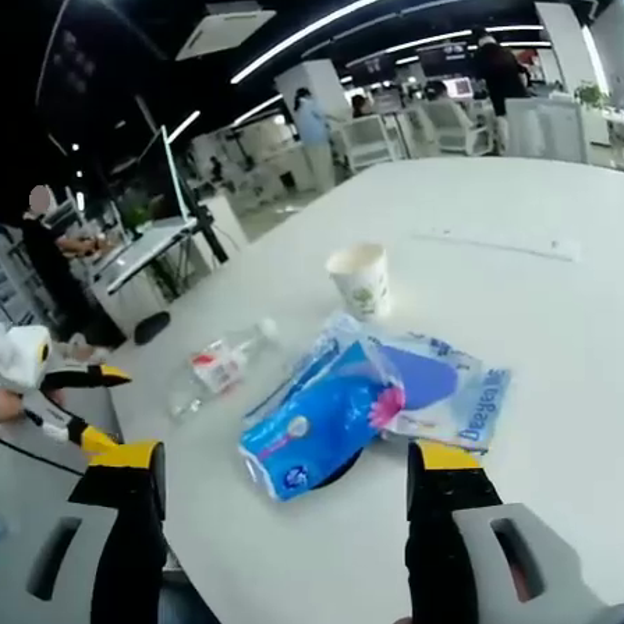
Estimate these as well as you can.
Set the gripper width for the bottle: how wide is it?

6.1 cm

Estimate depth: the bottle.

34.7 cm

